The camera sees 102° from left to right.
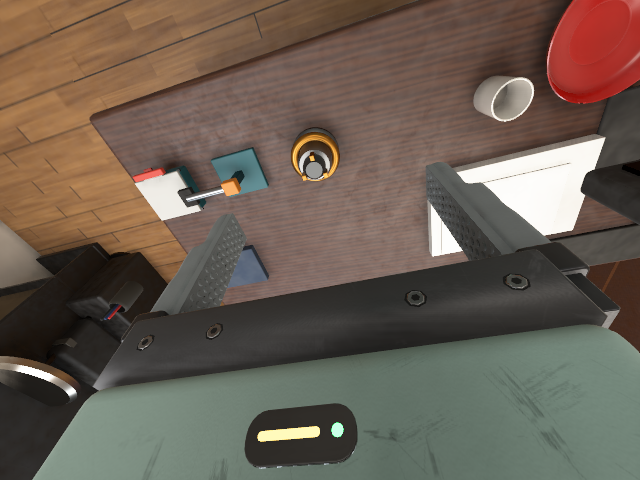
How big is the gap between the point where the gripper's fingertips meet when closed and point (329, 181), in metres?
0.66

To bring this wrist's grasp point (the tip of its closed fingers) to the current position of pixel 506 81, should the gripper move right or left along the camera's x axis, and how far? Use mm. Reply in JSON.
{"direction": "right", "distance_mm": 396}

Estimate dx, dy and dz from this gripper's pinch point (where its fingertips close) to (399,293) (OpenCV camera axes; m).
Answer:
(0.014, 0.033, -0.091)

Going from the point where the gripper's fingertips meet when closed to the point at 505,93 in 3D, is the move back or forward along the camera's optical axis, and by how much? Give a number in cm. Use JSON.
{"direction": "forward", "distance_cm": 48.9}

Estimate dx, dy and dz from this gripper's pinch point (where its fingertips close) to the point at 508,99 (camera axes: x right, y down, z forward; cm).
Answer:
(45.8, -32.4, 48.3)

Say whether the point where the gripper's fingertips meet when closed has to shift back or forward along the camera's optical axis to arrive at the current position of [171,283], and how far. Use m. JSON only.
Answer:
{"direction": "back", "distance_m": 0.040}

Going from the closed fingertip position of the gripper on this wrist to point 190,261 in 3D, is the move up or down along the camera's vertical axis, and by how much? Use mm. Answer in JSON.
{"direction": "down", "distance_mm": 30}

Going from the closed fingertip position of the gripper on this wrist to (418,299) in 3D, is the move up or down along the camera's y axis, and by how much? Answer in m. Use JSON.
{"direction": "down", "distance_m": 0.034}

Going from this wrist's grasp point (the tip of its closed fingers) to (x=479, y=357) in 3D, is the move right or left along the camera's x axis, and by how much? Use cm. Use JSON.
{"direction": "right", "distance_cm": 2.3}

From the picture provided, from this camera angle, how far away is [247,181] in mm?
768

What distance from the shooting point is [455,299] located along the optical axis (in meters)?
0.06

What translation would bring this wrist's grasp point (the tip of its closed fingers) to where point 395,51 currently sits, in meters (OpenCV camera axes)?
(0.171, -0.417, 0.448)

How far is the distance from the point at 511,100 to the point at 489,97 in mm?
91

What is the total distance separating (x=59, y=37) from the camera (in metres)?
1.18

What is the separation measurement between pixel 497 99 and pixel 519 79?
0.341 feet

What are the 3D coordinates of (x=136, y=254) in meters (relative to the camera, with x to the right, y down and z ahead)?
(-1.334, 0.105, 1.879)

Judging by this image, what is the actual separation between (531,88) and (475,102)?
112 millimetres

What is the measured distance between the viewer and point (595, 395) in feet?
0.12

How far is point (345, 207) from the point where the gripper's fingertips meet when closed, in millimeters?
699

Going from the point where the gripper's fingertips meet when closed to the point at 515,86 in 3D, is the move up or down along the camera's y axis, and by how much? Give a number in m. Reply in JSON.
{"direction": "up", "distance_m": 0.338}
